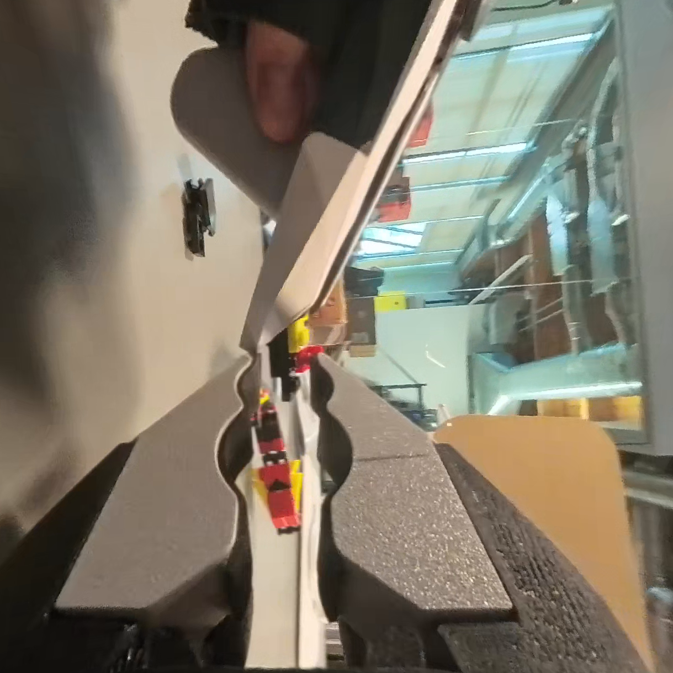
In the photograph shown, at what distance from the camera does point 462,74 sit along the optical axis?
453.6 cm

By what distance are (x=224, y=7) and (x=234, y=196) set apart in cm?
17.0

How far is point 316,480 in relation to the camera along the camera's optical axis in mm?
570

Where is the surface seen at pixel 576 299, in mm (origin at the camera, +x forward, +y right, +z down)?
(4528, 2199, -288)

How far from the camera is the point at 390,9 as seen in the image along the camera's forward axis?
9.8cm

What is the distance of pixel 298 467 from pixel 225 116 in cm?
21.1

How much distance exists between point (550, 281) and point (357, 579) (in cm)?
563.1

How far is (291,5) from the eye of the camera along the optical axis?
0.105 meters

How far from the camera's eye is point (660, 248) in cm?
290.9

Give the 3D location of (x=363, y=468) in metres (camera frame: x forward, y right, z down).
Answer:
(0.087, 0.005, 0.027)

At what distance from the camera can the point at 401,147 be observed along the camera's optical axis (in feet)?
0.541

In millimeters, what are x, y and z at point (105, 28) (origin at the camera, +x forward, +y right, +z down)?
(140, -70, -90)

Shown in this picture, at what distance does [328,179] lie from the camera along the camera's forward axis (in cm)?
11.1

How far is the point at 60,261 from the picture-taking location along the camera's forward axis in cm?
10.6

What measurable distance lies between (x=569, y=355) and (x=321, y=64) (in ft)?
16.397

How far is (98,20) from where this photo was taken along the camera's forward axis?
13.6 cm
